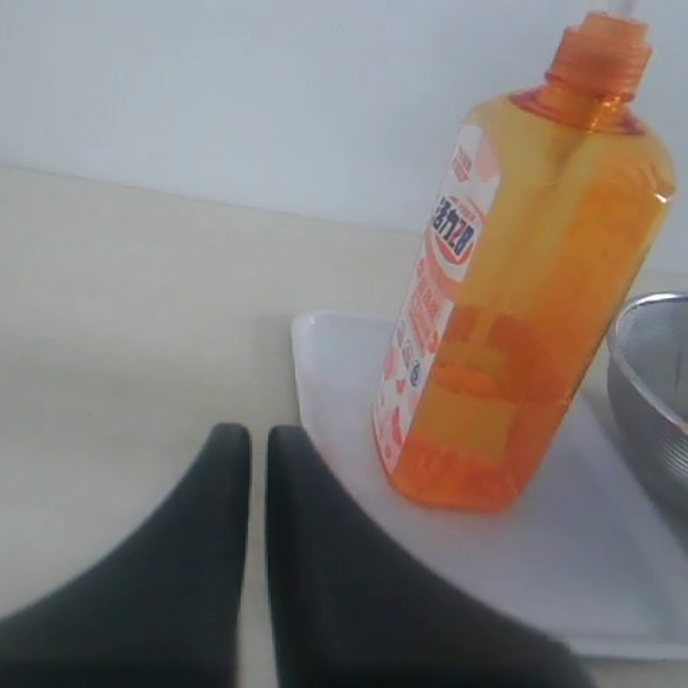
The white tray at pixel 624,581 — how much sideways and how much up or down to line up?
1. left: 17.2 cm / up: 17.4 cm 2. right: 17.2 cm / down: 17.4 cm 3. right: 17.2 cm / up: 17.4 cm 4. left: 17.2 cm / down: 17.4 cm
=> 2.
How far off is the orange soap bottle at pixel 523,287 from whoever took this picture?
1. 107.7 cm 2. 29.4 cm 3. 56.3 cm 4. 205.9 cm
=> 2.
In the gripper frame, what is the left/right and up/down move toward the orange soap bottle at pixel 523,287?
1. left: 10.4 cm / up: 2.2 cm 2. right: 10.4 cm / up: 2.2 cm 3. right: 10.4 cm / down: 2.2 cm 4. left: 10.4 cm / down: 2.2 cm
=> 3.
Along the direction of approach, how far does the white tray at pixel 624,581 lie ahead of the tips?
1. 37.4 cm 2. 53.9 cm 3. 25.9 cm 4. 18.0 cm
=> 4.
